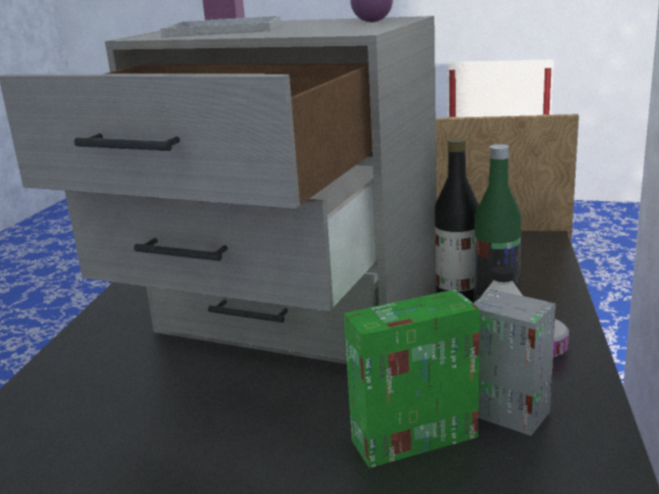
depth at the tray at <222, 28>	111 centimetres.
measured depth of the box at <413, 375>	90 centimetres.
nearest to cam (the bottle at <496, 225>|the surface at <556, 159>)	The bottle at <496, 225>.
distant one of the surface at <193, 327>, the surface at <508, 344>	The surface at <193, 327>.
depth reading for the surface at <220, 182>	86 centimetres.
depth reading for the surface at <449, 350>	91 centimetres.
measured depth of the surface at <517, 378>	95 centimetres.
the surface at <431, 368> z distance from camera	91 centimetres.
